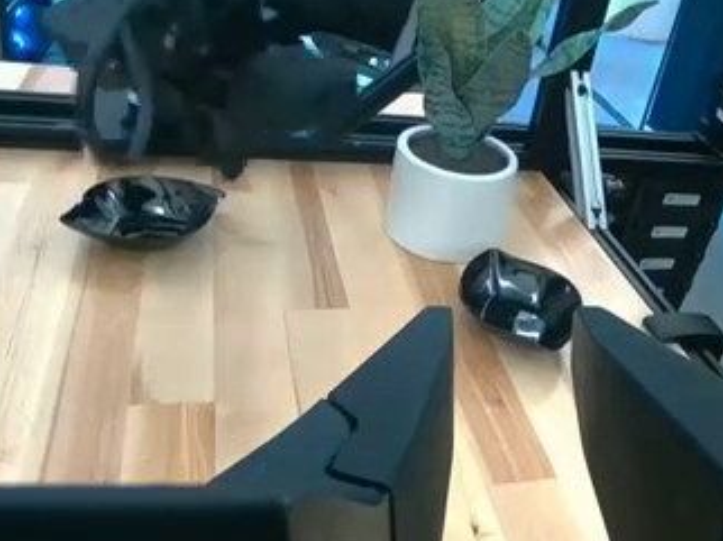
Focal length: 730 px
approx. length of the black dish at (x=140, y=212): 3.7 inches.
the plant distance from viewpoint: 19.3 inches.
distance the plant at (x=479, y=32) to the black dish at (x=140, y=212): 10.2 inches.
